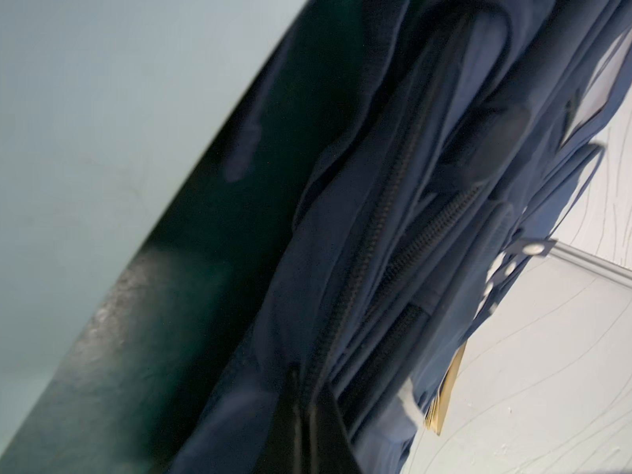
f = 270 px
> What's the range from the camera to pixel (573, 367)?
63.1 cm
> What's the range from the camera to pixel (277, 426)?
6.6 cm
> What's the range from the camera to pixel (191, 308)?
10.1 cm
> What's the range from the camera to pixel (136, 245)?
5.3 cm
